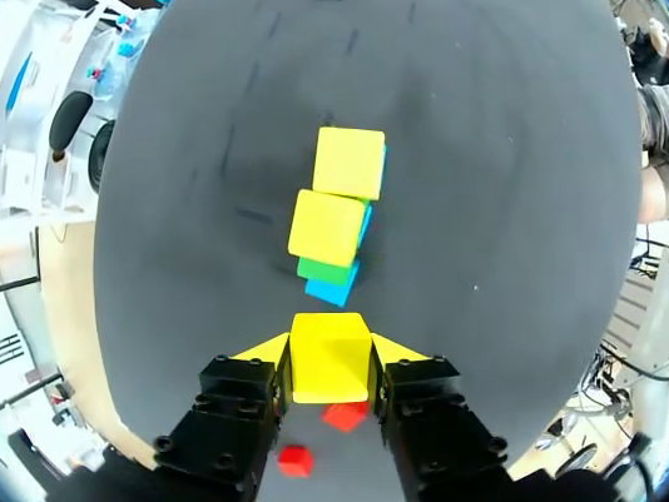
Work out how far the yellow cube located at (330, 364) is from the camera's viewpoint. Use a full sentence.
From where the picture was taken, the yellow cube located at (330, 364) is about 9.5 cm away.

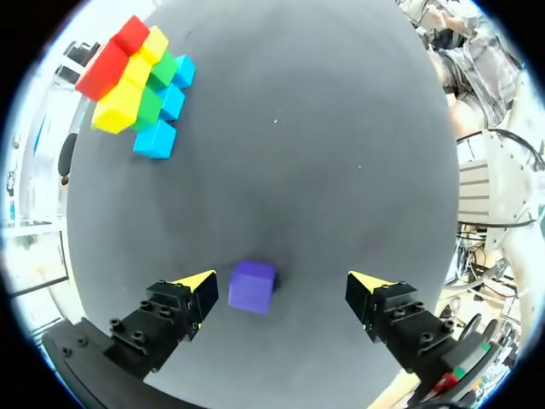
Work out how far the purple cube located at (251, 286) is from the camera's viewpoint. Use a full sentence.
From where the picture was taken, the purple cube located at (251, 286) is about 11.5 cm away.

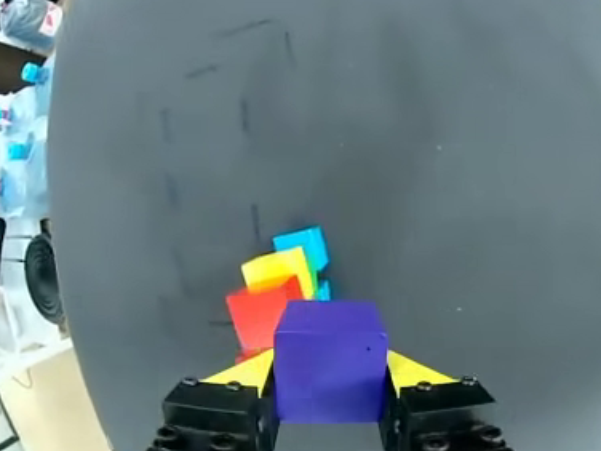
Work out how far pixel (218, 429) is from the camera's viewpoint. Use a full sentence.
From where the picture was taken, pixel (218, 429) is about 7.4 cm away.

